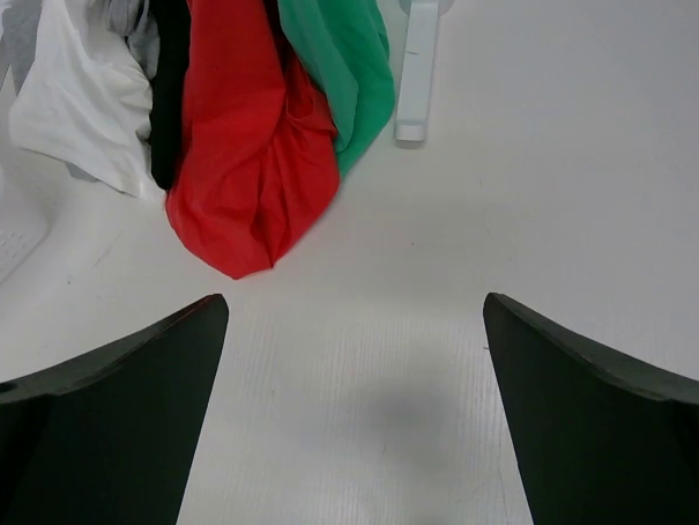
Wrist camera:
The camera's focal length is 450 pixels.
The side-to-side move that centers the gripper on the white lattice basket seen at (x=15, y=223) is 0.322 meters left.
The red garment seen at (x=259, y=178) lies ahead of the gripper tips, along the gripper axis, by 0.238 meters.
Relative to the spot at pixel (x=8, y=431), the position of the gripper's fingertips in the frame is higher.
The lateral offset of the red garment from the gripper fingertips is 0.090 meters left.
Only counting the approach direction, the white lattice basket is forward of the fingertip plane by 0.208 meters.
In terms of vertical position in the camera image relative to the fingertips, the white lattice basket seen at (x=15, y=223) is further up.
